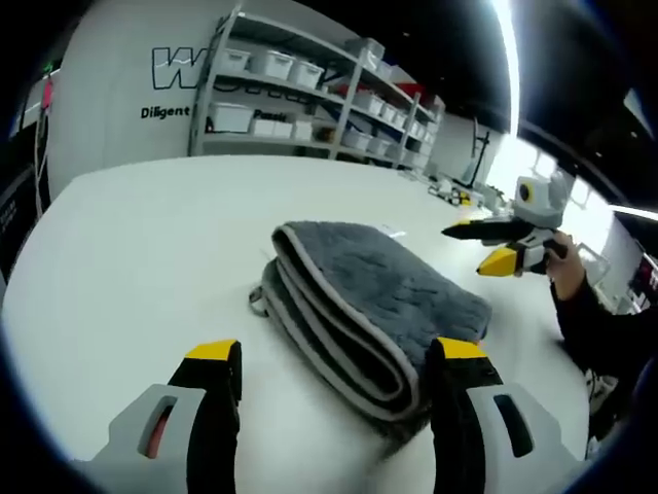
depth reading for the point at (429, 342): 12 cm
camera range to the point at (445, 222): 64 cm
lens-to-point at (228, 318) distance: 17 cm
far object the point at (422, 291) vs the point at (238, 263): the point at (238, 263)
